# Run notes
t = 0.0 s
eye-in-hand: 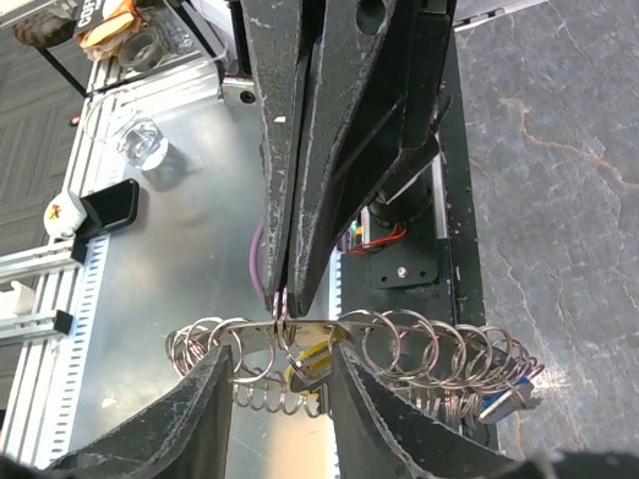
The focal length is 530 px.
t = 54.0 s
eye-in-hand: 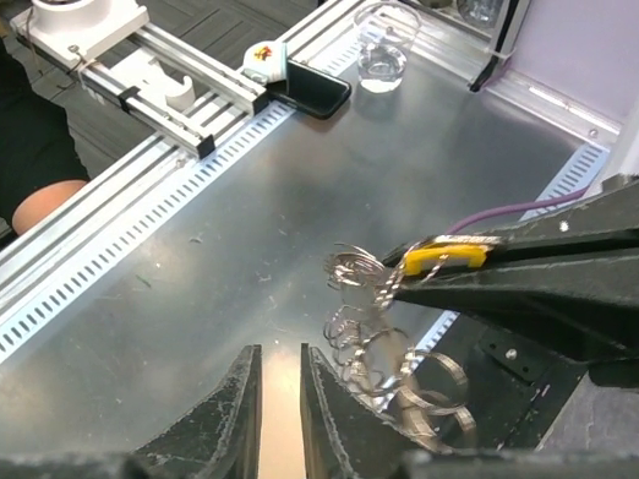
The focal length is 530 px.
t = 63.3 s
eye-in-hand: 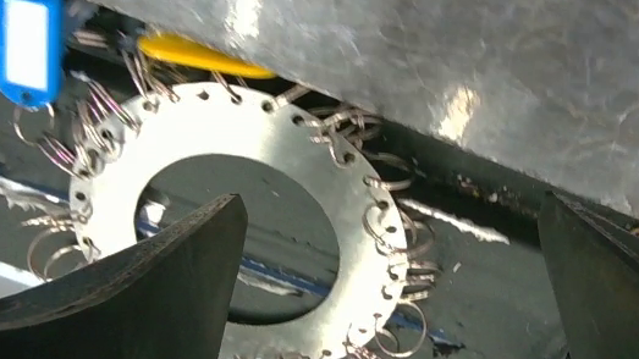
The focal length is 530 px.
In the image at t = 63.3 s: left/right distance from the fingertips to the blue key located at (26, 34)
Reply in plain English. The left-right offset of the blue key located at (26, 34) with respect to the end effector is 123mm to the left.
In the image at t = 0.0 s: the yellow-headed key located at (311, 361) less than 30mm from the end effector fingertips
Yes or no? Yes.
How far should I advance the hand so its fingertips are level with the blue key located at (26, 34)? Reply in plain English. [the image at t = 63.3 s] The approach depth from the fingertips to the blue key located at (26, 34) is about 60mm.
